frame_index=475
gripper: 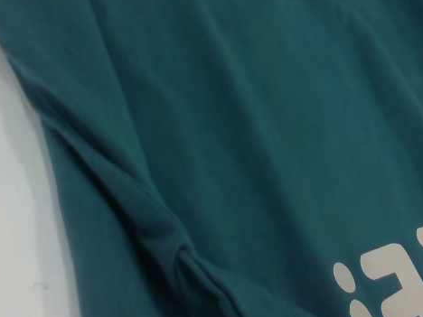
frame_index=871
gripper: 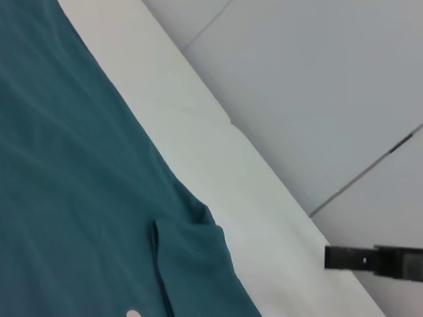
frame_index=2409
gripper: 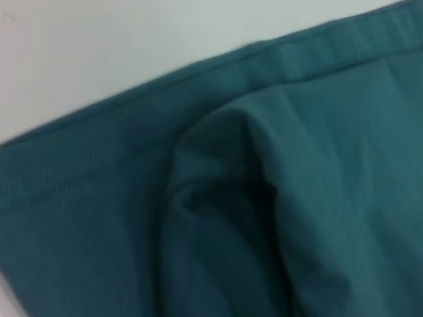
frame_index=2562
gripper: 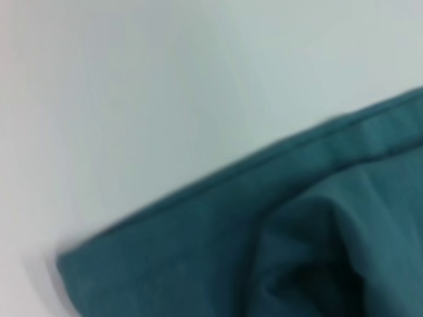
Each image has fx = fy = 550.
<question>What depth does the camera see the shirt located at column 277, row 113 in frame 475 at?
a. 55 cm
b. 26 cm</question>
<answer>b.</answer>
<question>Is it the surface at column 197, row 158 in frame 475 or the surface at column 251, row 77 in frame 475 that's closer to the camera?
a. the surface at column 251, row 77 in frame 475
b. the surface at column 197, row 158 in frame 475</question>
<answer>b.</answer>
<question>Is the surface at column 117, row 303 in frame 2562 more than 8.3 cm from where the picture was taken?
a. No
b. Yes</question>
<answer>b.</answer>
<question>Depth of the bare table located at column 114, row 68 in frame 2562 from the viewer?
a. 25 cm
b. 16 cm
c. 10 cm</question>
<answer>a.</answer>
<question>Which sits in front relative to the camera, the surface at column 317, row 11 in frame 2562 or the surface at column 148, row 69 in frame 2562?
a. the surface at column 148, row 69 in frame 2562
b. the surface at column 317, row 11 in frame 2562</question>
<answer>a.</answer>
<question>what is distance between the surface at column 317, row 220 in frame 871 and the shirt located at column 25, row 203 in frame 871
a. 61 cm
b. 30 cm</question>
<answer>a.</answer>
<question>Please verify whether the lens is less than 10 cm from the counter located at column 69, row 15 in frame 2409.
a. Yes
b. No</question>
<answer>b.</answer>
